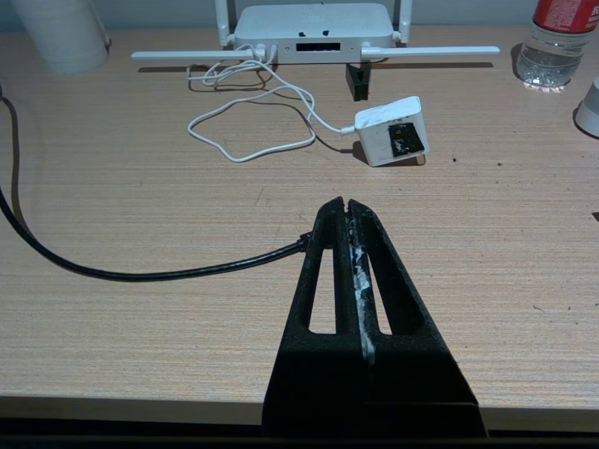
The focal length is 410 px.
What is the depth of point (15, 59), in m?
0.580
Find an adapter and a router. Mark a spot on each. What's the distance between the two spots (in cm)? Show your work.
Adapter: at (389, 123), depth ≈ 36.0 cm
Router: at (322, 33), depth ≈ 54.3 cm
Difference in the image plane ≈ 17.8 cm
Depth difference = 54.3 − 36.0 = 18.3 cm
Distance = √(difference in the image plane² + depth difference²) = √(17.8² + 18.3²) = 25.5 cm
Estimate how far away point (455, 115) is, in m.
0.457
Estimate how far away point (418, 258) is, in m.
0.314
